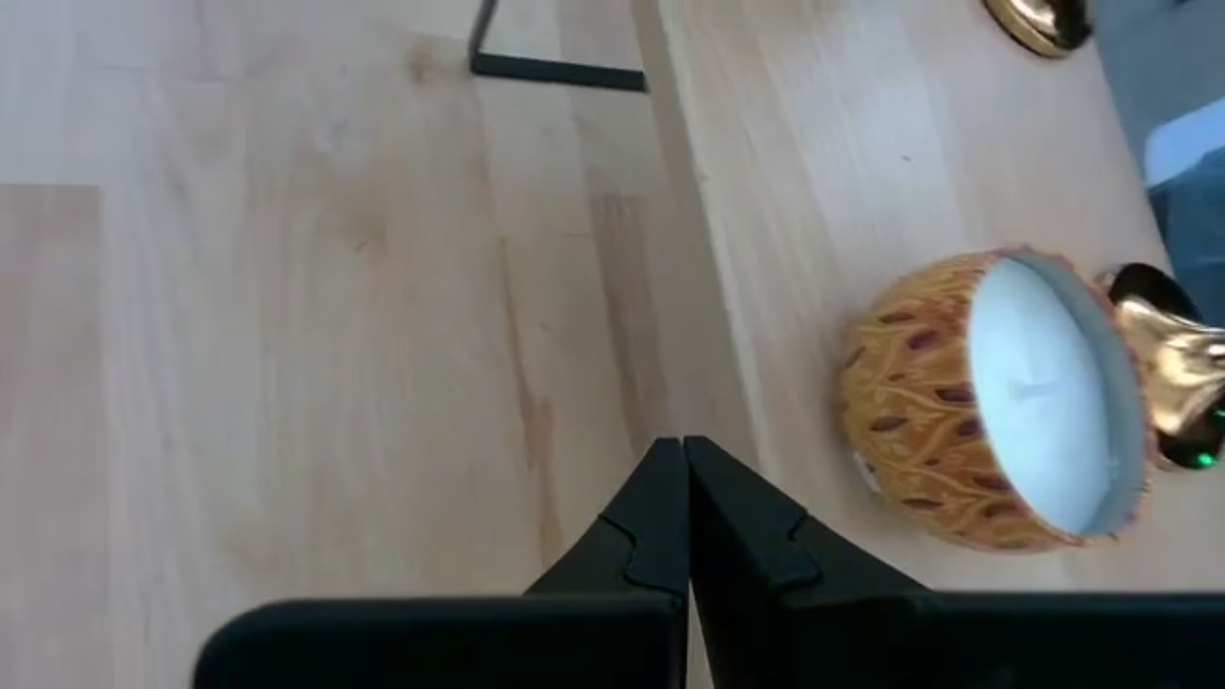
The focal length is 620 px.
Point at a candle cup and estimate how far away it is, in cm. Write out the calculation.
Position in the image: (998, 423)
Endpoints: (973, 256), (1017, 551)
Apparent span = √((1017 − 973)² + (551 − 256)²) = 298 px
True span ≈ 5.7 cm
Depth = focal length × true span ÷ apparent span = 620 × 5.7 ÷ 298 = 11.9 cm
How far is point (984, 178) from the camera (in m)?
0.183
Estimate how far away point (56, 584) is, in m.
0.188
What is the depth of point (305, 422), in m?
0.226
